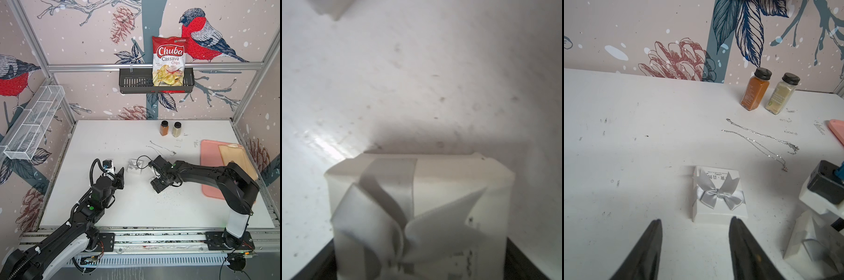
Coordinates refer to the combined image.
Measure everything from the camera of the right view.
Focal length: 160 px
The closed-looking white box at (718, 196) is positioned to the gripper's right.
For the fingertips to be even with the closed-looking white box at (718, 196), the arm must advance 0.103 m.
